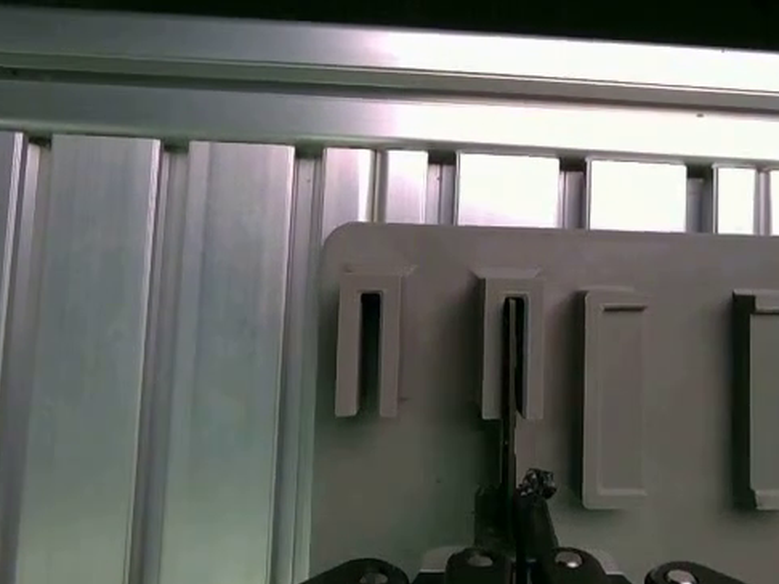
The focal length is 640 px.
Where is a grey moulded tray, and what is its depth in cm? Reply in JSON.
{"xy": [747, 406], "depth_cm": 17.7}
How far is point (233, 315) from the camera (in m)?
0.183
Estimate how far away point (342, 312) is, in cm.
15.8
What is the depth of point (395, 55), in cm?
18.9
